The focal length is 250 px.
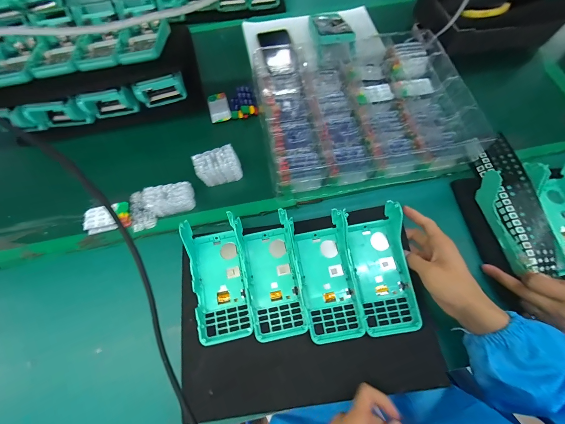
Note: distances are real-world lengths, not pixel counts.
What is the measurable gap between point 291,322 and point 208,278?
139 millimetres

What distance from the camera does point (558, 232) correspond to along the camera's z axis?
15.36 inches

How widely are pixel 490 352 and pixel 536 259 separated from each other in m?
0.164

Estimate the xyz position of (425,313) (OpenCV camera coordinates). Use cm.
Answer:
(19.3, 13.8, 33.7)

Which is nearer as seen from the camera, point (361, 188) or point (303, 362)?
point (303, 362)

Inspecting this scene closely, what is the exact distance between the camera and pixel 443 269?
0.310 metres

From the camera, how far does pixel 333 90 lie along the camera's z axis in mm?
473

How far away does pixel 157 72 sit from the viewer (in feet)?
1.784

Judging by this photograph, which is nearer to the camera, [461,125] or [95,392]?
[95,392]

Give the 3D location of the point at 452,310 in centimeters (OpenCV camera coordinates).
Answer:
(21.3, 12.3, 31.2)

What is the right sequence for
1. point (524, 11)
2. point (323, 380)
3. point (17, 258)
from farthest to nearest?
point (524, 11) > point (17, 258) > point (323, 380)

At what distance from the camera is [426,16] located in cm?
54.2

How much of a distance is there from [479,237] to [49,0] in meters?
1.073

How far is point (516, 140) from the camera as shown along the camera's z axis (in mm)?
650

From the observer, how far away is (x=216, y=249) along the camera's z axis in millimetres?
393

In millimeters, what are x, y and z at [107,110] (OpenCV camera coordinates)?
(-333, -194, 474)

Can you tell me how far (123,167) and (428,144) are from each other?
2.099ft

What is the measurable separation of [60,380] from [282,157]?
1.535 feet

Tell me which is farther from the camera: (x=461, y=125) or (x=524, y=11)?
(x=524, y=11)

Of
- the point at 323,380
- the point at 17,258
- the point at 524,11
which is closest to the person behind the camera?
the point at 323,380

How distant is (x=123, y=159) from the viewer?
0.570 m

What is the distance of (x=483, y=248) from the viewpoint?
40.3 centimetres

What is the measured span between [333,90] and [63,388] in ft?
2.110
